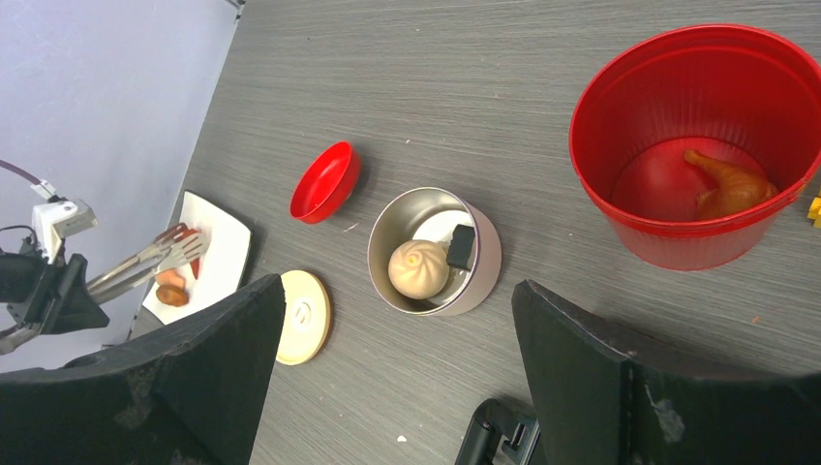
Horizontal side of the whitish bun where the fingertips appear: left
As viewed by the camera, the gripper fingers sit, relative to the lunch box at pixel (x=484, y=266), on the left.
